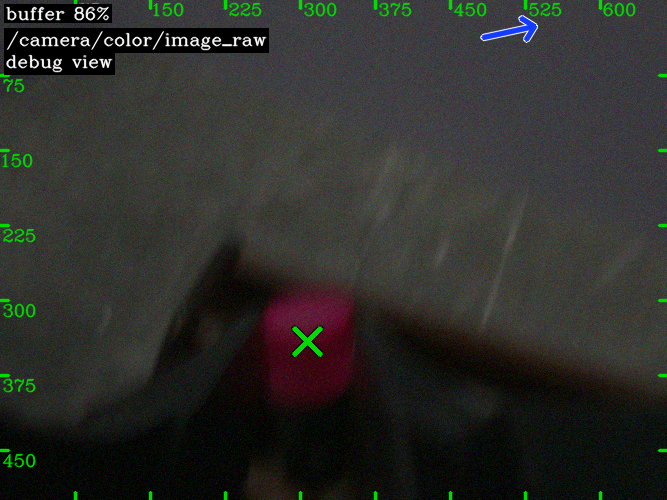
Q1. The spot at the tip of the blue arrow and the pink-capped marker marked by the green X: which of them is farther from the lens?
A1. spot at the tip of the blue arrow

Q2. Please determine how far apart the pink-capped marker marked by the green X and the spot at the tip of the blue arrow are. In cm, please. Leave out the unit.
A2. 29.4

